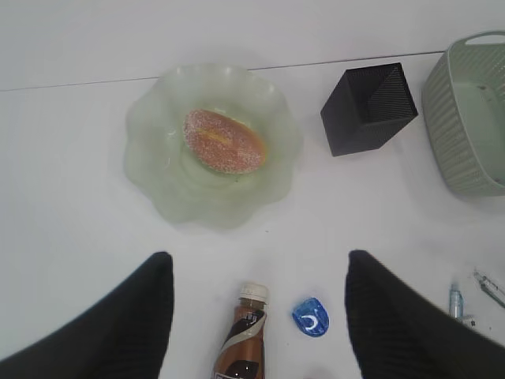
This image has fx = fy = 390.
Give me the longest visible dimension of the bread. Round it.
0.11 meters end to end.
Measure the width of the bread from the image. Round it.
About 0.07 meters, judging by the image.
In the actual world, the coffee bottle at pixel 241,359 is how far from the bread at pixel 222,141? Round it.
The distance is about 0.24 meters.
